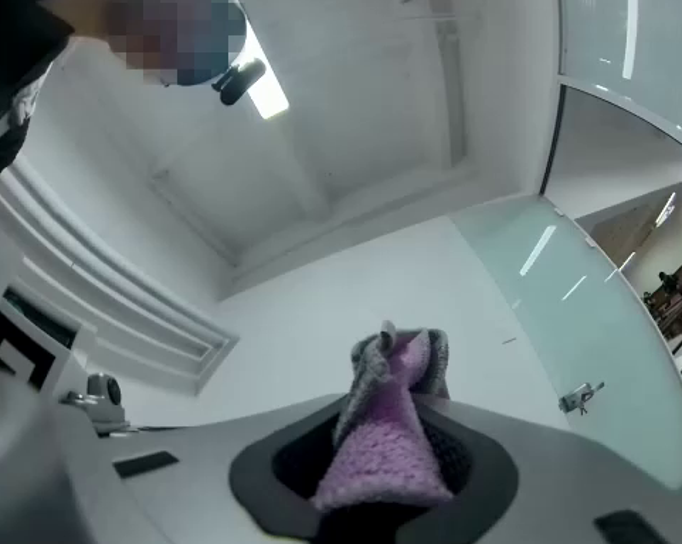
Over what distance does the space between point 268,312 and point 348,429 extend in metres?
1.702

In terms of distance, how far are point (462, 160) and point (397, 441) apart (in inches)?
116.95

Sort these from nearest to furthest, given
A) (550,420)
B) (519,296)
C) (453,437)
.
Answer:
(453,437)
(550,420)
(519,296)

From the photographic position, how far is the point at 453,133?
2034 mm

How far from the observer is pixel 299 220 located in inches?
96.99

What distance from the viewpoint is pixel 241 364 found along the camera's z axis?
1.473 m

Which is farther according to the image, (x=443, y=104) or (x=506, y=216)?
(x=443, y=104)

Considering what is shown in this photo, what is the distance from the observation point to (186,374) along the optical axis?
1515 mm

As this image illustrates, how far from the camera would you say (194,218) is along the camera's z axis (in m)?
2.090

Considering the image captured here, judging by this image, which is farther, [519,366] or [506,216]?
[506,216]

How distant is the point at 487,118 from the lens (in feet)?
5.101

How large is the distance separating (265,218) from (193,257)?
2.801 feet

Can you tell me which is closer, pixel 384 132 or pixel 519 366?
pixel 519 366

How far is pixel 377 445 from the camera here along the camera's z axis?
0.196 ft

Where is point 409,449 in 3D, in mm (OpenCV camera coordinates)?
(21, 61, 57)

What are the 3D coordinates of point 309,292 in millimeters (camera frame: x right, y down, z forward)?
(-234, 151, 1600)

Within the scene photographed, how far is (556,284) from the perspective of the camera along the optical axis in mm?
877

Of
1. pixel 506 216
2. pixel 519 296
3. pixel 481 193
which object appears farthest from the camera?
pixel 481 193

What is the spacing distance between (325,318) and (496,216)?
1459 millimetres

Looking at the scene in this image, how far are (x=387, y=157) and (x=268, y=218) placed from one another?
147.5 cm

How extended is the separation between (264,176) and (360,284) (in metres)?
1.456

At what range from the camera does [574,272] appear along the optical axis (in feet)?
2.766

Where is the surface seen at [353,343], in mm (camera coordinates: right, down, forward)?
(70, 428, 1237)
